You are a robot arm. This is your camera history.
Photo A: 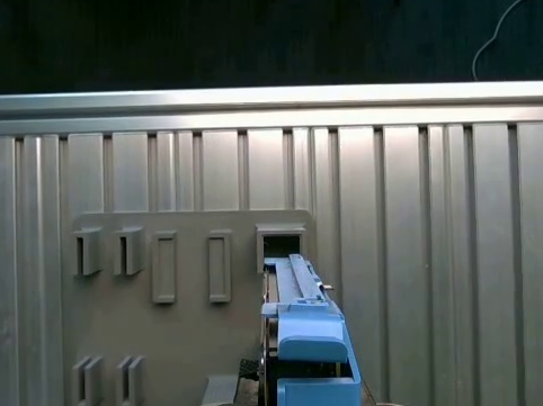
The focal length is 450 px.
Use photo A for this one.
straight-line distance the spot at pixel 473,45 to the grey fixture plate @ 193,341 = 116.2 centimetres
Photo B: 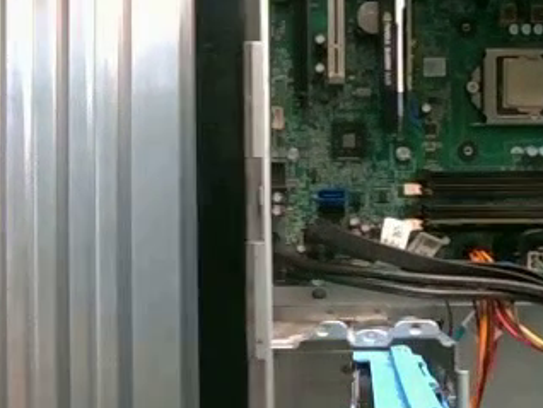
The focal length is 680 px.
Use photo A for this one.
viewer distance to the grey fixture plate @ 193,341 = 38.6 centimetres
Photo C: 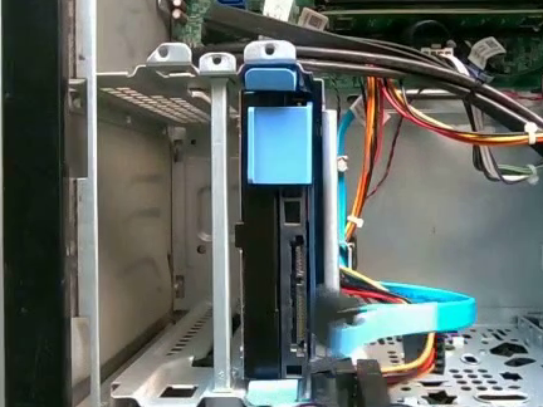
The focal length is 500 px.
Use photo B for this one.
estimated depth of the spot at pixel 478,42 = 40.4 centimetres
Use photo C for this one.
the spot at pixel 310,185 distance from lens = 17.1 centimetres
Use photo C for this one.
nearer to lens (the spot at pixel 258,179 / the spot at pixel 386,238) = the spot at pixel 258,179
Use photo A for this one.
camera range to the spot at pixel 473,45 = 119.8 centimetres
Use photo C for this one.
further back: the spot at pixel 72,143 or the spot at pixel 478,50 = the spot at pixel 478,50
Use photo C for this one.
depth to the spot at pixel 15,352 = 16.1 centimetres
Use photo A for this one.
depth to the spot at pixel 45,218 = 39.3 centimetres
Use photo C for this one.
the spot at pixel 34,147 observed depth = 15.8 centimetres
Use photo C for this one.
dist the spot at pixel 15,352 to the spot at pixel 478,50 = 26.7 centimetres
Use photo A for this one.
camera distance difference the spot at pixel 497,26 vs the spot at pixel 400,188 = 80.7 centimetres
